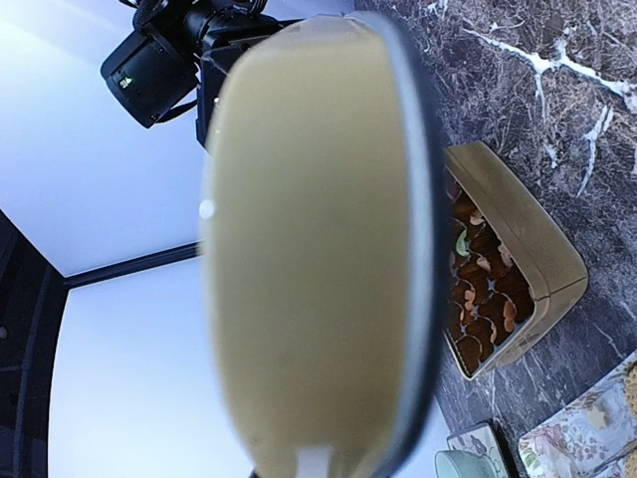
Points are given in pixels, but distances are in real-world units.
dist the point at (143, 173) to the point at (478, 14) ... 742 millimetres.
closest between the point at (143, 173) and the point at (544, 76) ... The point at (544, 76).
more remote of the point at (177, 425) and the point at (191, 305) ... The point at (191, 305).
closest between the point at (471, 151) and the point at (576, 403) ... The point at (576, 403).
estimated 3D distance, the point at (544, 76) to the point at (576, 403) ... 255 millimetres.
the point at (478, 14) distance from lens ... 226 millimetres.
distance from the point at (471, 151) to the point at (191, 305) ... 754 millimetres.
